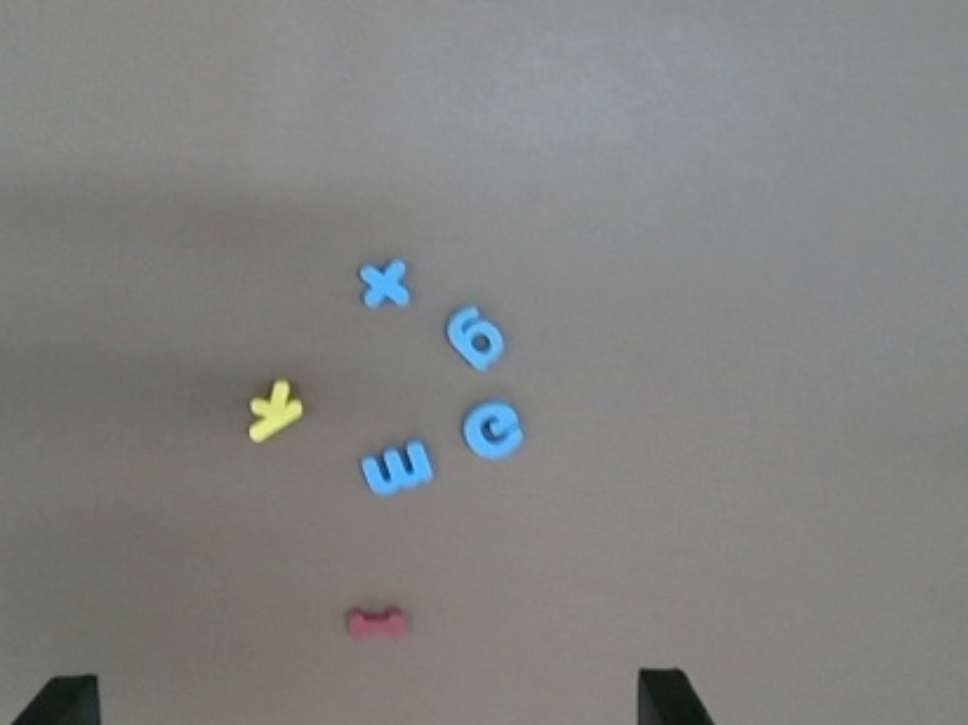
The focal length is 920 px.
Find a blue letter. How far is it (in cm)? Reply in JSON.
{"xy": [389, 476], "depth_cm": 52.7}
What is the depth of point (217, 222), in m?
0.495
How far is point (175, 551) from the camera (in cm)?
53.8
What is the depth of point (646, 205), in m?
0.498
